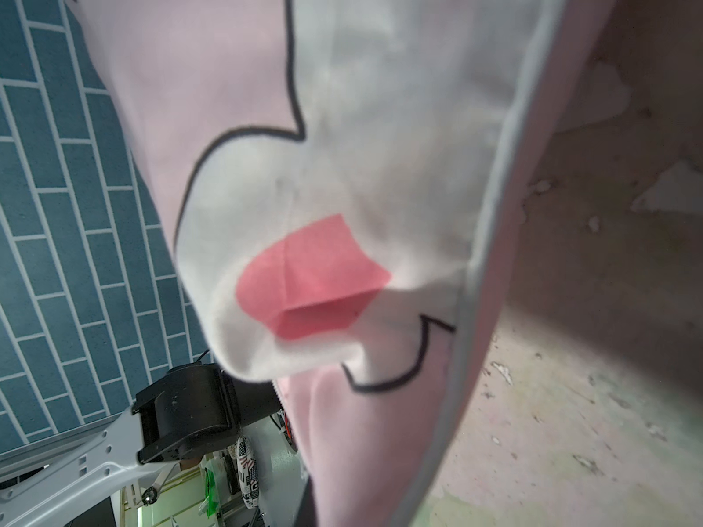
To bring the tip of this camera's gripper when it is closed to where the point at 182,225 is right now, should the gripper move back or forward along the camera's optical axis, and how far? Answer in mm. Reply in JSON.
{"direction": "back", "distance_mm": 35}

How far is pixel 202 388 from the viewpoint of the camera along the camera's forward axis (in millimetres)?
304

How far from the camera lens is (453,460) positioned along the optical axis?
0.168 metres

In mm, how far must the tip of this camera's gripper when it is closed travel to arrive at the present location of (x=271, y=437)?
455

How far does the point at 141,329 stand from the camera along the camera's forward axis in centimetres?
54.8

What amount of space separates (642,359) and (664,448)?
0.026m

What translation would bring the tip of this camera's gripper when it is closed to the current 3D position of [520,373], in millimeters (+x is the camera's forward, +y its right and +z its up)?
(38, 79, 9)

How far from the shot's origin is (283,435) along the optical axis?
41.8 cm

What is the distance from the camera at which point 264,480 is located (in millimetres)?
582

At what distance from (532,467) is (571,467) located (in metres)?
0.016

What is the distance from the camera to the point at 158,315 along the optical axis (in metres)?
0.556

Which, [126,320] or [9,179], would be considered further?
[126,320]

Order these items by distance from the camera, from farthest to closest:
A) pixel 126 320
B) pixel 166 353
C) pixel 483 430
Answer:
pixel 166 353, pixel 126 320, pixel 483 430

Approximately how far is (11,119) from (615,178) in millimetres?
614

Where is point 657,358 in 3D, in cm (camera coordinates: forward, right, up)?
(9.7, 9.2, -2.7)

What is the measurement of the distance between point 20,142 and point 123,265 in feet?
0.671

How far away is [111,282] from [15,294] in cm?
12.3

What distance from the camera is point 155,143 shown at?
0.060 meters

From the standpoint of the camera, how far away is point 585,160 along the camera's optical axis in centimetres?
10.3

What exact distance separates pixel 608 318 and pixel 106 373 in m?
0.735

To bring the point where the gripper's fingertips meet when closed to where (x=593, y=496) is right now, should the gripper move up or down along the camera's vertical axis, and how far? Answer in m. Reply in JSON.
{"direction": "down", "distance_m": 0.029}

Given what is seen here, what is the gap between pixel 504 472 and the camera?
0.144m

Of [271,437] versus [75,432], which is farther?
[75,432]

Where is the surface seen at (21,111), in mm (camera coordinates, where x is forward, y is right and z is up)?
(363, -443, 190)

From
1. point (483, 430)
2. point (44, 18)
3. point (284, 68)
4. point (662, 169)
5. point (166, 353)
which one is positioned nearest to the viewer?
point (284, 68)

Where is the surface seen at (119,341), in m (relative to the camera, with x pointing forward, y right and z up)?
(0.531, -0.448, -0.140)

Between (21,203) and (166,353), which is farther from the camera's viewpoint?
(166,353)
